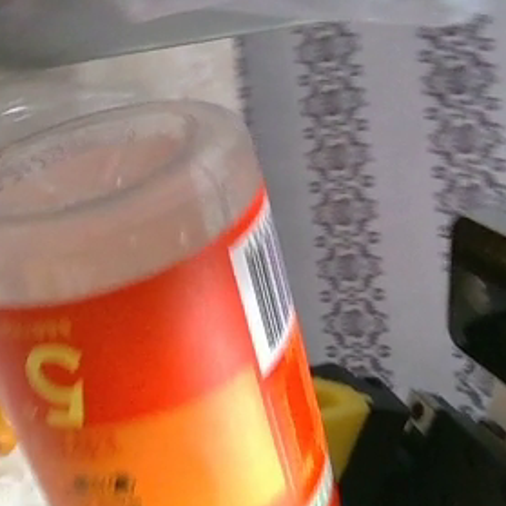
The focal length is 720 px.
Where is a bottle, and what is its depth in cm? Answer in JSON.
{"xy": [149, 372], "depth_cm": 10.7}
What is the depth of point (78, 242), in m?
0.106
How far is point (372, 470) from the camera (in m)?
0.208
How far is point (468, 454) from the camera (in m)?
0.191
